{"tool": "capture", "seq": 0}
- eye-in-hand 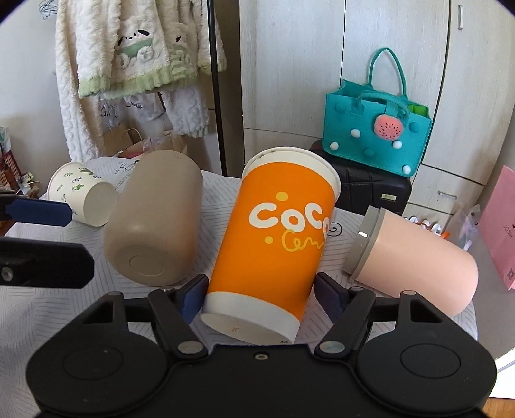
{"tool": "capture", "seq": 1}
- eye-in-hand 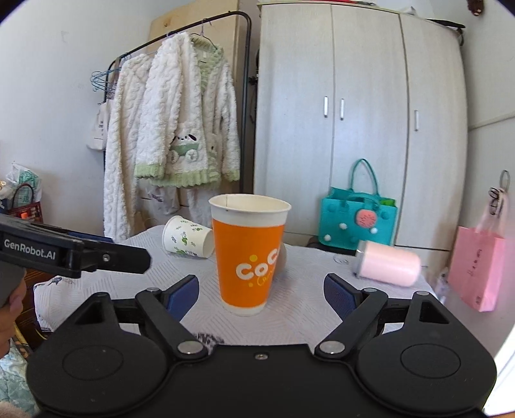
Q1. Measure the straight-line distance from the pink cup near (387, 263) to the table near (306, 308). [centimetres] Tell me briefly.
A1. Approximately 15.8cm.

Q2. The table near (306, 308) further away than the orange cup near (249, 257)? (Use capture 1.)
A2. yes

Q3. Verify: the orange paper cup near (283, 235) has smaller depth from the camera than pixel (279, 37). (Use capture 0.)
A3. yes

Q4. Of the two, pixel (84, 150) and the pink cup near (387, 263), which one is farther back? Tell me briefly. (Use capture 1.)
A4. I'd go with pixel (84, 150).

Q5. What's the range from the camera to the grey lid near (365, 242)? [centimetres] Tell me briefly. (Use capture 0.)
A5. About 15.6cm from the camera.

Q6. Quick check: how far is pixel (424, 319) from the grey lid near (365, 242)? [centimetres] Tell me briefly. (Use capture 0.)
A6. ~9.0cm

